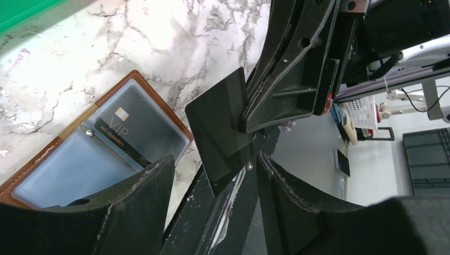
**Should the robot shift its gripper right or left to make more space between the gripper and the grey credit card?**
right

**Which is it in the photo: is the brown card holder located at (38, 159) to the left or to the right of the grey credit card?**
left

